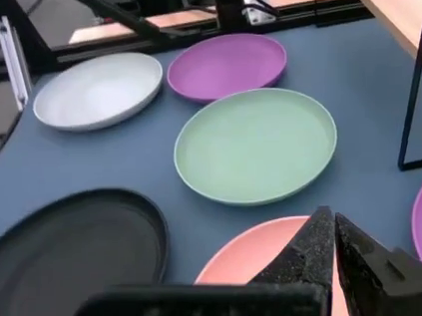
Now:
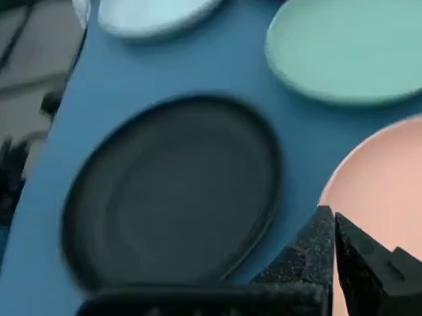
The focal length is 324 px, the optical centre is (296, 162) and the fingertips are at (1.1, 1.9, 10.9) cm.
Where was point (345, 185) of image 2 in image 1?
[223, 266]
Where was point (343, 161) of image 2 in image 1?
[224, 247]
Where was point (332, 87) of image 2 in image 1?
[225, 187]
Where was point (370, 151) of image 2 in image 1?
[247, 240]
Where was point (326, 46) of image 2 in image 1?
[226, 151]
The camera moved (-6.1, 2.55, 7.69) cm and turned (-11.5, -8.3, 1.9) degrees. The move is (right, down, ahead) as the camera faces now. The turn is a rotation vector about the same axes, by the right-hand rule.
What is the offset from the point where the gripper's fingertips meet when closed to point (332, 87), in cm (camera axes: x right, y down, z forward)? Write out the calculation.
In image 1: (225, 187)
Lens distortion: small
With the camera's turn undone = (225, 187) rotated by (11.5, 8.3, -1.9) degrees = (273, 123)
Parallax in x = 273 − 332 = -59 px
Pixels from centre = 273 − 296 = -23 px
Depth = (focal length × move right − pixels from centre × move ahead) / parallax = (324 × (-6.1) − (-23) × 7.69) / (-59) = (-1976.4 − (-176.87)) / (-59) = -1799.53 / (-59) = 30.5 cm
Right of the camera = (x − centre x) × depth / focal length = (332 − 296) × 30.5 / 324 = 3.4 cm
Down from the camera = (y − centre y) × depth / focal length = (87 − 162) × 30.5 / 324 = -7.1 cm
From the fingertips = (right, down, depth) − fingertips = (3.4, -7.1, 30.5) − (1.1, 1.9, 10.9) = (2.3, -9.0, 19.6) cm
Would closing now pinch that exact spot? no
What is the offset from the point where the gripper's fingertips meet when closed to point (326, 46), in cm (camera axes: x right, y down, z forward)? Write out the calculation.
In image 1: (226, 151)
Lens distortion: small
With the camera's turn undone = (226, 151) rotated by (11.5, 8.3, -1.9) degrees = (271, 87)
Parallax in x = 271 − 326 = -55 px
Pixels from centre = 271 − 296 = -25 px
Depth = (focal length × move right − pixels from centre × move ahead) / parallax = (324 × (-6.1) − (-25) × 7.69) / (-55) = (-1976.4 − (-192.25)) / (-55) = -1784.15 / (-55) = 32.4 cm
Right of the camera = (x − centre x) × depth / focal length = (326 − 296) × 32.4 / 324 = 3.0 cm
Down from the camera = (y − centre y) × depth / focal length = (46 − 162) × 32.4 / 324 = -11.6 cm
From the fingertips = (right, down, depth) − fingertips = (3.0, -11.6, 32.4) − (1.1, 1.9, 10.9) = (1.9, -13.5, 21.5) cm
Would closing now pinch that exact spot? no
